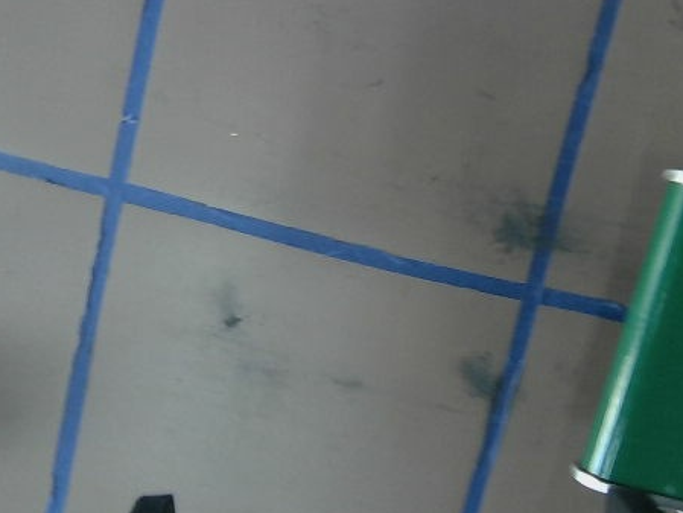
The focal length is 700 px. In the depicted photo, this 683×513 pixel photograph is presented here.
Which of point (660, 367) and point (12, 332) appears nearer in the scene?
point (660, 367)

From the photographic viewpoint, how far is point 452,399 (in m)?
0.414

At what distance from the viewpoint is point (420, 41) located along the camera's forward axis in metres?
0.384

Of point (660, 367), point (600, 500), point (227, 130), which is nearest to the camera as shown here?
point (660, 367)

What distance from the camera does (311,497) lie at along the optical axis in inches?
16.59

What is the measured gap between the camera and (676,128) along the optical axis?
39.4cm

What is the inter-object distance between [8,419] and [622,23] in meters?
0.415

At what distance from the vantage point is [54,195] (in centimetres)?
39.2

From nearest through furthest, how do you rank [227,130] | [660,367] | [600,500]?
[660,367] < [227,130] < [600,500]

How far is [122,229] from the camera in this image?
0.396 meters

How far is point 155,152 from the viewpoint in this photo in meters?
0.390

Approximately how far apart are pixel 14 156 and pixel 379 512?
0.966 ft

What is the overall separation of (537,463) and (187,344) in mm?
218

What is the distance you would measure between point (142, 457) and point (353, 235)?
181 millimetres

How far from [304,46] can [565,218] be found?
0.573 feet

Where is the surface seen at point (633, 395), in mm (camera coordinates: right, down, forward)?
(142, 67, 344)

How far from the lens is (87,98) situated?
0.385 meters

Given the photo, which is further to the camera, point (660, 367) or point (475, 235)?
point (475, 235)

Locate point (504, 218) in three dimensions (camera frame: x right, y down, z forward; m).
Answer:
(0.092, -0.022, 0.399)

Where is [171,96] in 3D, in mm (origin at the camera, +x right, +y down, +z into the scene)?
(-94, -88, 385)

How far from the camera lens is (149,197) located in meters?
0.394

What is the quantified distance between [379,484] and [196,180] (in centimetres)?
20.8

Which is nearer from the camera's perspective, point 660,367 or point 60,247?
point 660,367
